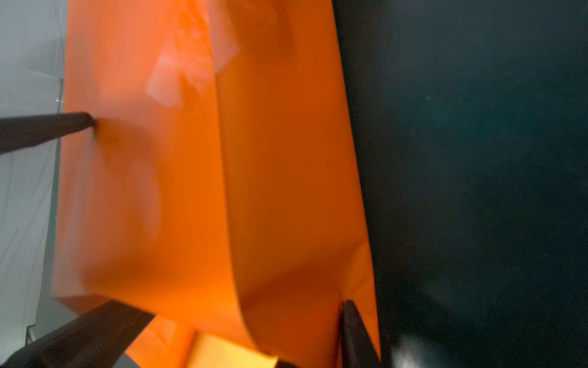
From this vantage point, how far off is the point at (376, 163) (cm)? 11.0 cm.
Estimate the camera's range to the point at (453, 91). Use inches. 3.5 in.
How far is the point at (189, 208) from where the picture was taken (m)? 0.065 m.
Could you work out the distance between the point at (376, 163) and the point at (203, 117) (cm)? 7.6 cm.
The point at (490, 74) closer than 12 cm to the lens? Yes.
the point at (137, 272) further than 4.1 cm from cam Yes.
